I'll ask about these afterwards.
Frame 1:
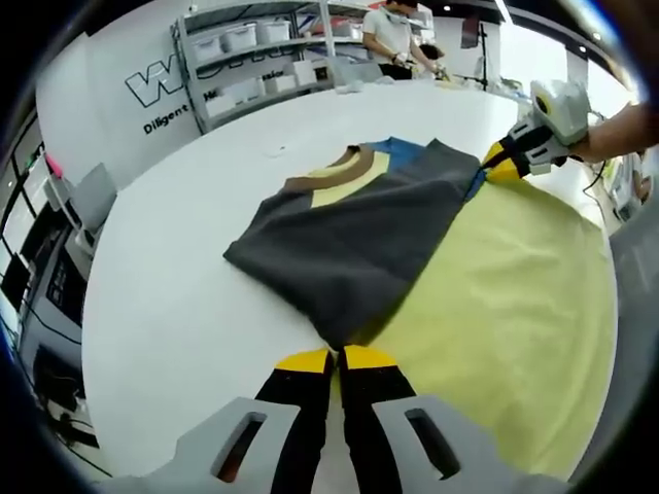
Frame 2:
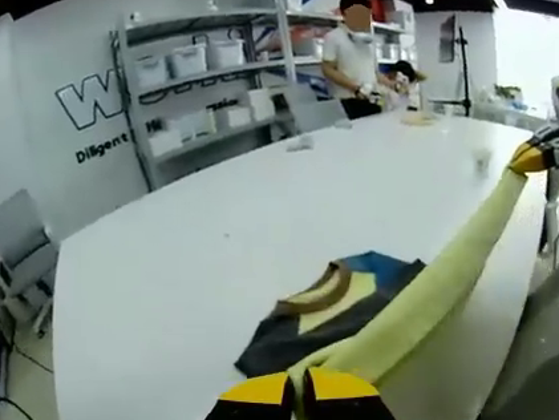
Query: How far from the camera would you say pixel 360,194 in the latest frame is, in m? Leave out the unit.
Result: 0.719
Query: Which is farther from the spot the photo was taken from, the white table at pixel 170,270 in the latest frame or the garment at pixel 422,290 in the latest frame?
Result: white table
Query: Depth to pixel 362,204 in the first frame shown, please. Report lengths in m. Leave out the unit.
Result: 0.203
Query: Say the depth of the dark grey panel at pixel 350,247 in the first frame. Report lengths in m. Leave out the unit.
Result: 0.173
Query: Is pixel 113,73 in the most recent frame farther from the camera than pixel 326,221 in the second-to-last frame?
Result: yes
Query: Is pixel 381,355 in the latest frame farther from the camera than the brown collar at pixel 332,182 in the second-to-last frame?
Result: no
